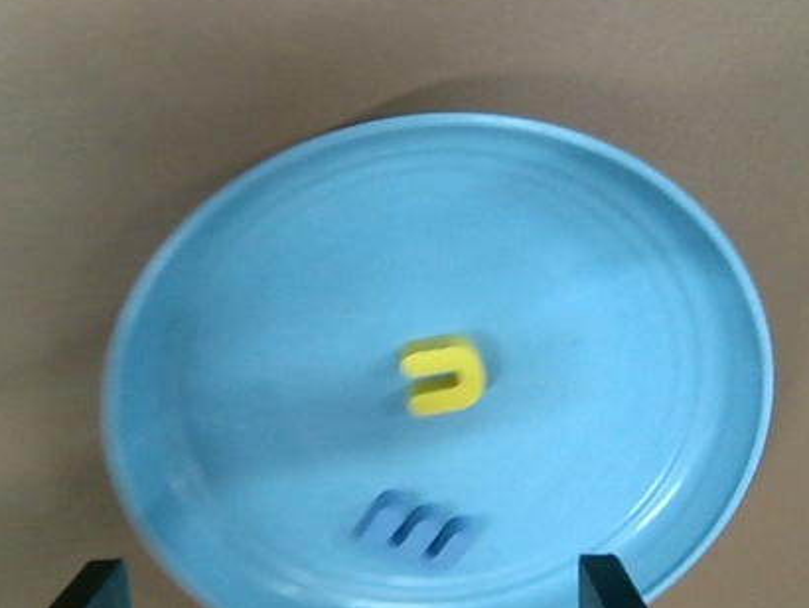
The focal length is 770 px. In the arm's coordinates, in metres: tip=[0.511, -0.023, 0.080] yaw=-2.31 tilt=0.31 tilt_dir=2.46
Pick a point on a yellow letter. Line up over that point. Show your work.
Yellow letter: at (442, 376)
Spot straight below the gripper: (363, 367)
Offset right in the picture ≈ 0.025 m
Offset up in the picture ≈ -0.003 m
Picture right, in the arm's axes = (cos(yaw), sin(yaw)) = (cos(-2.31), sin(-2.31)) = (-0.674, -0.739)
Picture up, in the arm's axes = (-sin(yaw), cos(yaw)) = (0.739, -0.674)
Move = offset right · picture right + offset up · picture up = 0.025 · (-0.674, -0.739) + (-0.003) · (0.739, -0.674) = (-0.019, -0.016) m
Goal = tip + move = (0.511, -0.023) + (-0.019, -0.016) = (0.492, -0.039) m
Length of the move = √((-0.019)² + (-0.016)²) = 0.025 m
Lined up already (within 0.02 m)? 0.025 ≥ 0.02, so no
